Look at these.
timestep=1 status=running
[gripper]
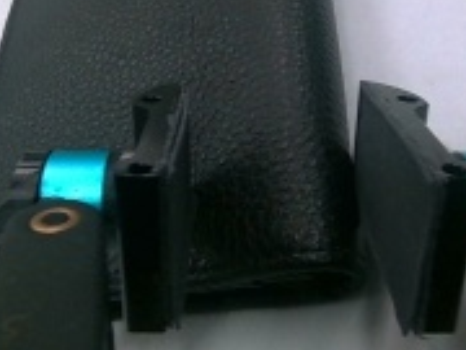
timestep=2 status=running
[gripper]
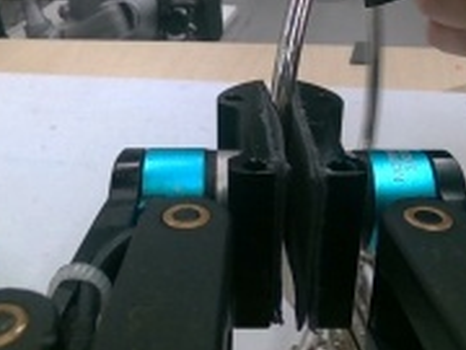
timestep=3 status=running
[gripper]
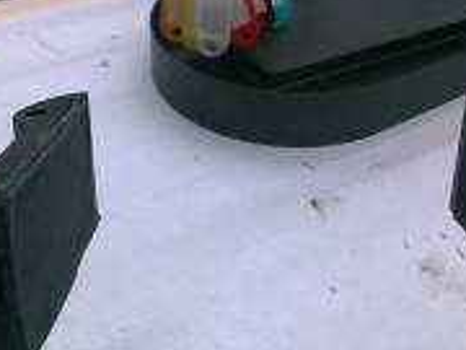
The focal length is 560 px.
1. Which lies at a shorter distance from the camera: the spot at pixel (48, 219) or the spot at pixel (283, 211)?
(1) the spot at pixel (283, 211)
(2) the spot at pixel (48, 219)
2
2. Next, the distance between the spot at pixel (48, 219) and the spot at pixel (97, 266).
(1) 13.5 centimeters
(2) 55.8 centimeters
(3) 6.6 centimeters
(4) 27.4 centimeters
1
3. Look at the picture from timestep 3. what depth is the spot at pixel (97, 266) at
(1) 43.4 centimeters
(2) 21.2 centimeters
2
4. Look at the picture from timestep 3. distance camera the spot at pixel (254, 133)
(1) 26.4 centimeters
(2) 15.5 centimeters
1
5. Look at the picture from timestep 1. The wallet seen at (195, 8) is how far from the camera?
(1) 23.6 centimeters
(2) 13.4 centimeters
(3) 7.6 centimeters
2
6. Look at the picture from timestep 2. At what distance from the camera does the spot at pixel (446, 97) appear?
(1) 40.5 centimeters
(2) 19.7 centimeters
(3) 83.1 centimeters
1
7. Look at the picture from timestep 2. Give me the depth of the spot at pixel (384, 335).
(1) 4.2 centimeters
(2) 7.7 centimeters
2
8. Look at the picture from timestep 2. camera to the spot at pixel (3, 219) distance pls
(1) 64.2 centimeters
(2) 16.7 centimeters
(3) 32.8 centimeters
3
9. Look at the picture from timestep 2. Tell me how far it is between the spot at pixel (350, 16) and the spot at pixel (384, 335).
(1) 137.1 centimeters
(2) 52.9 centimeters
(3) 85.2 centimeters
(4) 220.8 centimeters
4
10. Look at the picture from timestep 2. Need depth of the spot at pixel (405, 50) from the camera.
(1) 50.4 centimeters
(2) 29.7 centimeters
1
